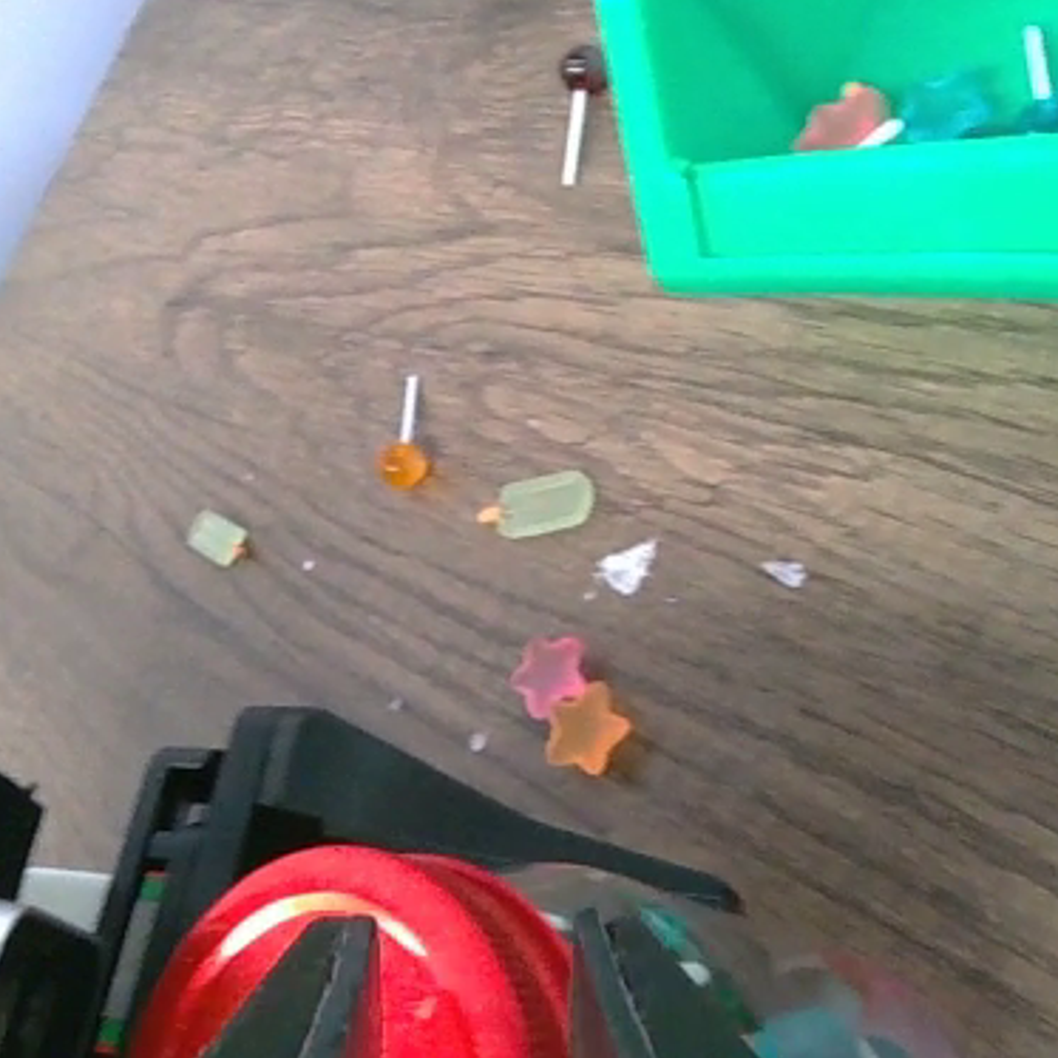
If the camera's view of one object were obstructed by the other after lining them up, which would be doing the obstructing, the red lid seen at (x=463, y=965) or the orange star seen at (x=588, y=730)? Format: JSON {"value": "the red lid"}
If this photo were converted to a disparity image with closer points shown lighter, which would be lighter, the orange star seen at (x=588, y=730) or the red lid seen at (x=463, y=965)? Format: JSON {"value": "the red lid"}
